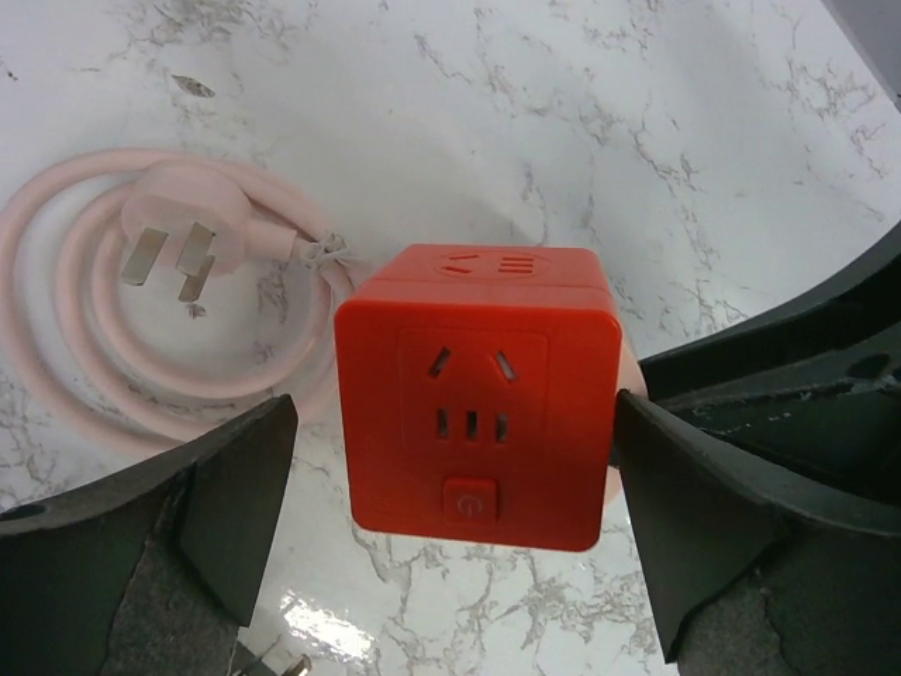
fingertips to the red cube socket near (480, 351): 4.1cm
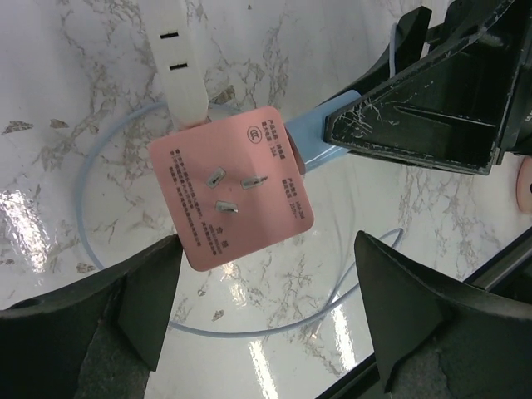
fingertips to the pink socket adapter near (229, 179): 3.4cm
